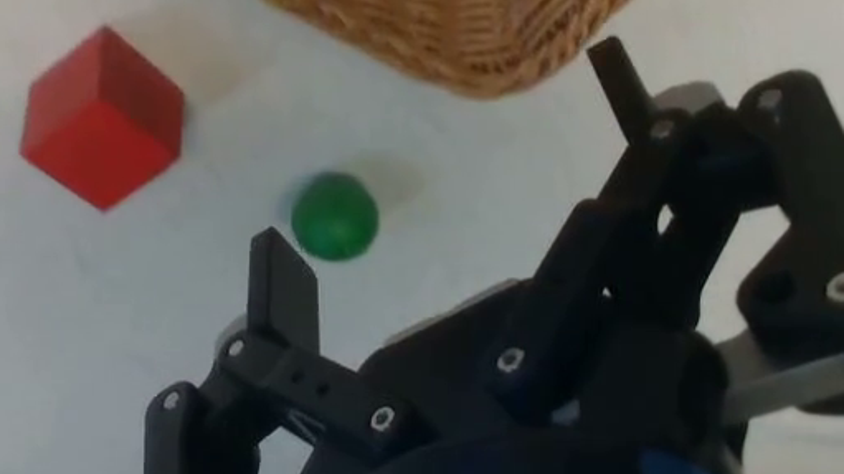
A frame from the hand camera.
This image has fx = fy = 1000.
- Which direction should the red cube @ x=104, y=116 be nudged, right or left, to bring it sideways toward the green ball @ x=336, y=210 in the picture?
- right
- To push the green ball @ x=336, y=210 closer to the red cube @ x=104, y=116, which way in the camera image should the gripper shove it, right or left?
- left
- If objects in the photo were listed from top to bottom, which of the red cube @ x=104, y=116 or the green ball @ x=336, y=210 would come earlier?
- the red cube
